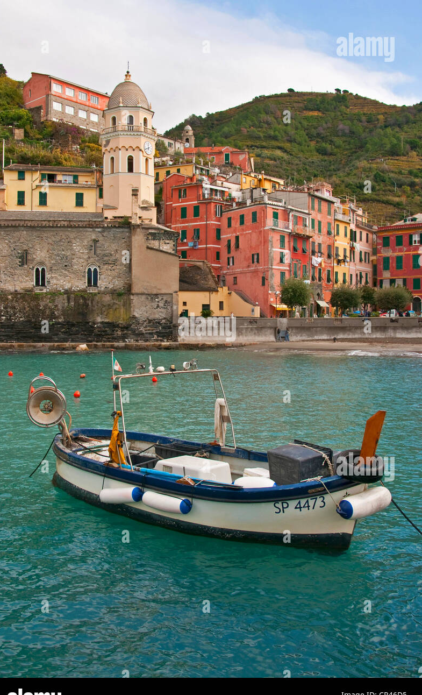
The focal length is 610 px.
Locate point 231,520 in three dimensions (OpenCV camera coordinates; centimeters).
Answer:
(31, 252, 884)

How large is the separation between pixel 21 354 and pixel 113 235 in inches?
546

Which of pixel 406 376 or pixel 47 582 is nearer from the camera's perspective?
pixel 47 582

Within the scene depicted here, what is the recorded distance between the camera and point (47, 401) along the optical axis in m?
12.0

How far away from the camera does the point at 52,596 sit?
7.52 metres

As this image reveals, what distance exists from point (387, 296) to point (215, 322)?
1784 centimetres

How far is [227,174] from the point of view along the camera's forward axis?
78.3m

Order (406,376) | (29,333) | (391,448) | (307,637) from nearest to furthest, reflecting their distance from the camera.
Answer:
(307,637) → (391,448) → (406,376) → (29,333)

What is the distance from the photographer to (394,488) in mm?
11721

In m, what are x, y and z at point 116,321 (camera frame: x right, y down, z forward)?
(-7.89, -2.13, 50.65)

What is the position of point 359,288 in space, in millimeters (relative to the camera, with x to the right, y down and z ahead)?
(15349, -6123, 62779)

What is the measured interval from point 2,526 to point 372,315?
2045 inches

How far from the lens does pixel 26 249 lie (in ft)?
167

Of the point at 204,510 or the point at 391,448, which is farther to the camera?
the point at 391,448

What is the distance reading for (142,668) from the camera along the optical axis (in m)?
6.08

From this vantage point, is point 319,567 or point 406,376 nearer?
point 319,567

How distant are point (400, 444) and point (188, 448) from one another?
269 inches

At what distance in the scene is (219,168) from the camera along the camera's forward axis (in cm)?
8007

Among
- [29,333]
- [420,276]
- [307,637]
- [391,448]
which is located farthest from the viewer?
[420,276]

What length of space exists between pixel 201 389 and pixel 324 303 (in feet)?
120

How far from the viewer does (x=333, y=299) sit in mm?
58461

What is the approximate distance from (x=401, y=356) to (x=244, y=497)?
3559 centimetres

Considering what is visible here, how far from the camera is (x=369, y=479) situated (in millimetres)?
8032
